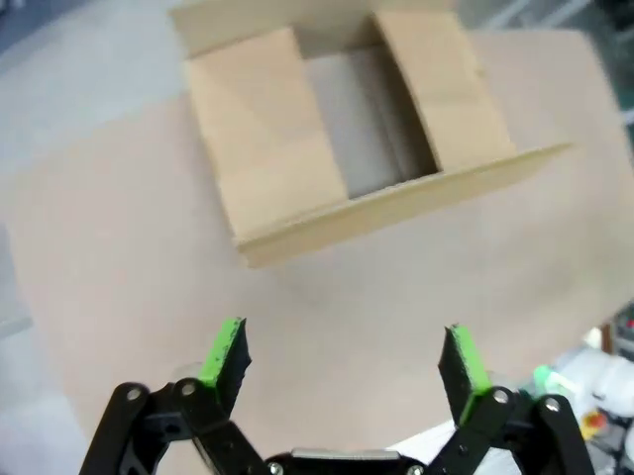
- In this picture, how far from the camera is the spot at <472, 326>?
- 20.2 in
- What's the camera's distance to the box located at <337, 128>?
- 18.9 in
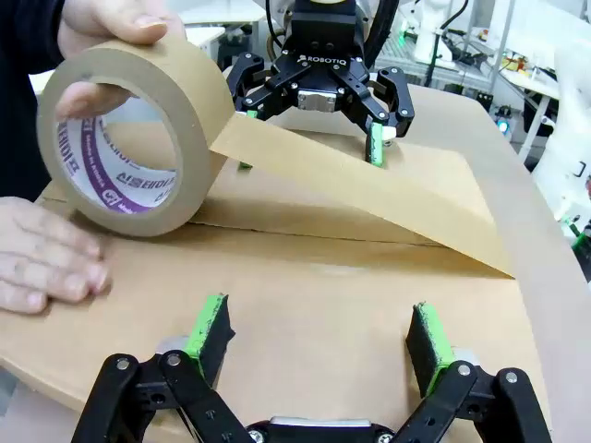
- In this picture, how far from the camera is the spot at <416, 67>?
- 53.4 in
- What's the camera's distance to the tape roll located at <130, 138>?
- 10.6 in
